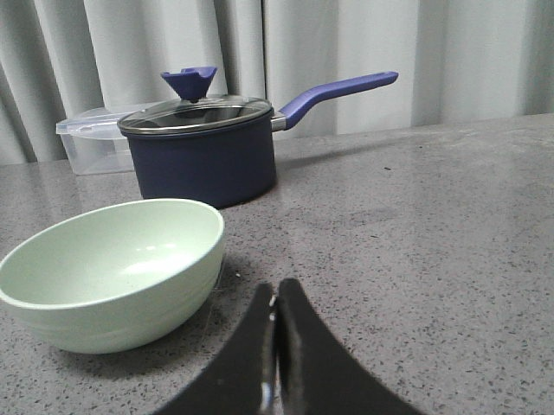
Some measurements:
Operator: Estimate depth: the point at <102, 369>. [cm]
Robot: 24.2
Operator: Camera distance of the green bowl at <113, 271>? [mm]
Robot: 318
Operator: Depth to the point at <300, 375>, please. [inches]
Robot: 2.8
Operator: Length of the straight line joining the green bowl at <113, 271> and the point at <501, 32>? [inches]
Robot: 25.0
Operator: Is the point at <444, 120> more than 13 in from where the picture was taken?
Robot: yep
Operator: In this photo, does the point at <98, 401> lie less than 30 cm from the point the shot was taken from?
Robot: yep
